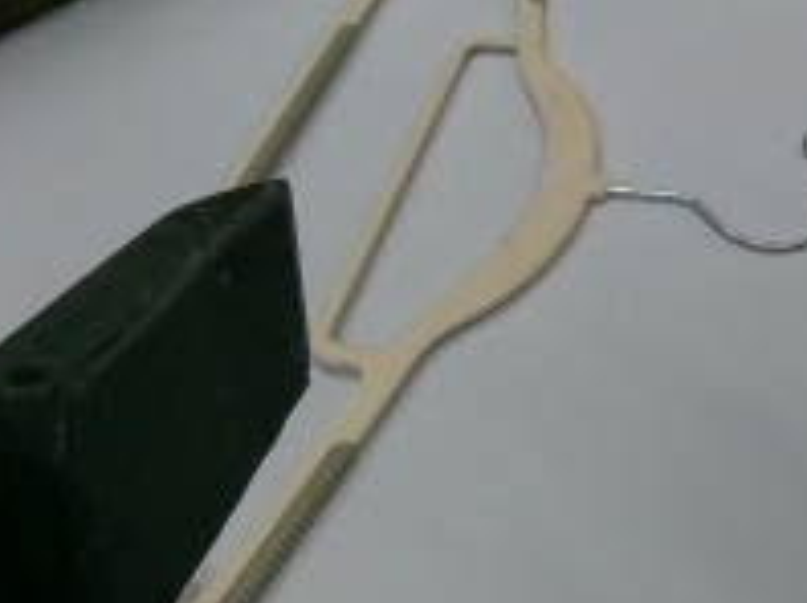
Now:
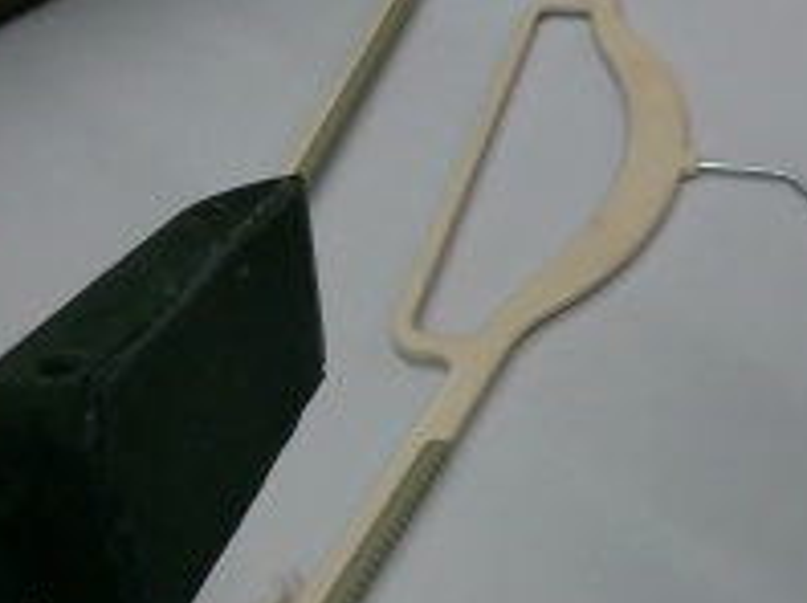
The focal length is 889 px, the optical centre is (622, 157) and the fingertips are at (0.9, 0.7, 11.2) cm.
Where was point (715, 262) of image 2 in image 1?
[617, 279]
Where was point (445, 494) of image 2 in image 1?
[351, 492]
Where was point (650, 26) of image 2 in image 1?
[572, 62]
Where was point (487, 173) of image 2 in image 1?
[409, 197]
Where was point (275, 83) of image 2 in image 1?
[213, 115]
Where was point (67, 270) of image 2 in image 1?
[8, 291]
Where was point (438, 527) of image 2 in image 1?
[341, 522]
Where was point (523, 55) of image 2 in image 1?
[451, 88]
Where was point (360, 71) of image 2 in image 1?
[297, 103]
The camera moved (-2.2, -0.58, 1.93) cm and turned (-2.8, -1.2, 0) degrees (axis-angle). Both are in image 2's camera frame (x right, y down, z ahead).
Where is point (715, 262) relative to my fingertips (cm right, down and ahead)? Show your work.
Same point in image 1: (617, 279)
Lens distortion: small
Without the rotation = (617, 279) rotated by (2.8, 1.2, 0) degrees = (636, 235)
Parallax in x = 636 − 715 = -79 px
Pixels from centre = 636 − 622 = 14 px
Depth = (focal length × move right − pixels from centre × move ahead) ÷ parallax = (889 × (-2.2) − 14 × 1.93) ÷ (-79) = (-1955.8 − 27.02) ÷ (-79) = -1982.82 ÷ (-79) = 25.1 cm
Right of the camera = (x − centre x) × depth ÷ focal length = (715 − 622) × 25.1 ÷ 889 = 2.6 cm
Down from the camera = (y − centre y) × depth ÷ focal length = (262 − 157) × 25.1 ÷ 889 = 3.0 cm
Offset = (right, down, depth) − fingertips = (2.6, 3.0, 25.1) − (0.9, 0.7, 11.2) = (1.7, 2.3, 13.9) cm
Between the fingers? no
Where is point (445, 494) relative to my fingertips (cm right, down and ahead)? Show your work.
Same point in image 1: (351, 492)
Lens distortion: small
Without the rotation = (351, 492) rotated by (2.8, 1.2, 0) degrees = (376, 441)
Parallax in x = 376 − 445 = -69 px
Pixels from centre = 376 − 622 = -246 px
Depth = (focal length × move right − pixels from centre × move ahead) ÷ parallax = (889 × (-2.2) − (-246) × 1.93) ÷ (-69) = (-1955.8 − (-474.78)) ÷ (-69) = -1481.02 ÷ (-69) = 21.5 cm
Right of the camera = (x − centre x) × depth ÷ focal length = (445 − 622) × 21.5 ÷ 889 = -4.3 cm
Down from the camera = (y − centre y) × depth ÷ focal length = (494 − 157) × 21.5 ÷ 889 = 8.2 cm
Offset = (right, down, depth) − fingertips = (-4.3, 8.2, 21.5) − (0.9, 0.7, 11.2) = (-5.2, 7.5, 10.3) cm
Between the fingers? no
